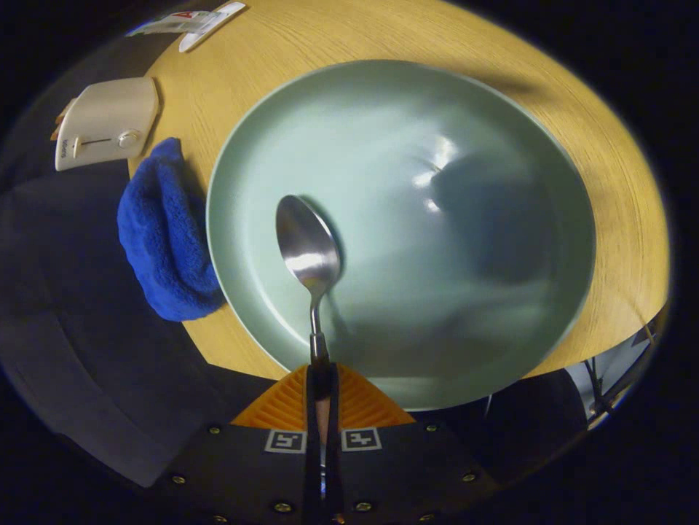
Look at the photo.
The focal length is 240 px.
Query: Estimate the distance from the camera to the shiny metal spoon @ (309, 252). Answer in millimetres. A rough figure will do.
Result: The photo places the shiny metal spoon @ (309, 252) at a depth of 126 mm.
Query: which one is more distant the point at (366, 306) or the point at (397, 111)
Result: For the point at (366, 306) versus the point at (397, 111), the deeper object is the point at (366, 306).
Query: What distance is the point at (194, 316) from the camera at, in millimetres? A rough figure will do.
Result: The range from the camera to the point at (194, 316) is 173 mm.
